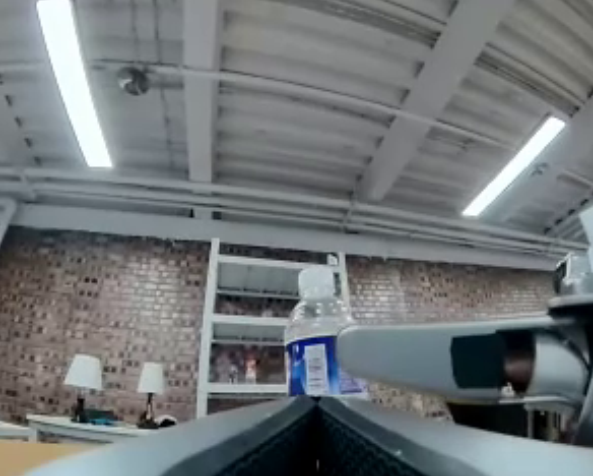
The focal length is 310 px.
Tell me the distance from the viewpoint to the point at (388, 200). The depth is 3.34 m.
Tell me the distance from the viewpoint to the point at (143, 387). The depth is 1.61 m.
Tell me the distance from the viewpoint to the point at (557, 60). The depth is 1.82 m.
Tell me the distance from the viewpoint to the point at (212, 27). The depth is 1.50 m.
